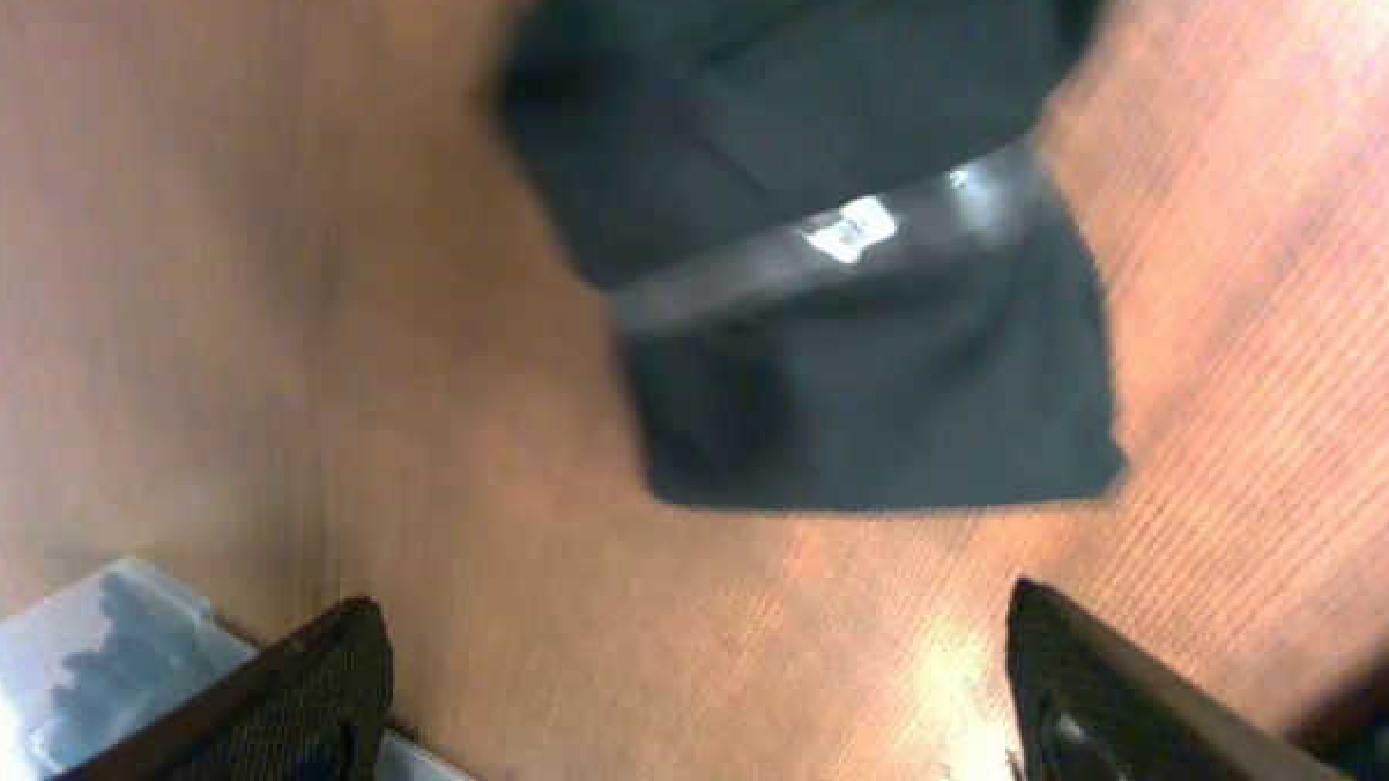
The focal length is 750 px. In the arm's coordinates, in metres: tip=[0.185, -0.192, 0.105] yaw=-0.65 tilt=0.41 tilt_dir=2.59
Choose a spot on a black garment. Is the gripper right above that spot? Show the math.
Black garment: at (747, 86)
Where the gripper would land: (852, 308)
Error right in the picture ≈ -0.030 m
Error up in the picture ≈ 0.053 m
Picture right, in the arm's axes = (cos(yaw), sin(yaw)) = (cos(-0.65), sin(-0.65)) = (0.796, -0.605)
Picture up, in the arm's axes = (-sin(yaw), cos(yaw)) = (0.605, 0.796)
Move = error right × picture right + error up × picture up = -0.030 × (0.796, -0.605) + 0.053 × (0.605, 0.796) = (0.008, 0.060) m
Goal = tip + move = (0.185, -0.192) + (0.008, 0.060) = (0.193, -0.132) m
Distance to move = √(0.008² + 0.060²) = 0.061 m
Lined up (within 0.02 m)? 0.061 ≥ 0.02, so no
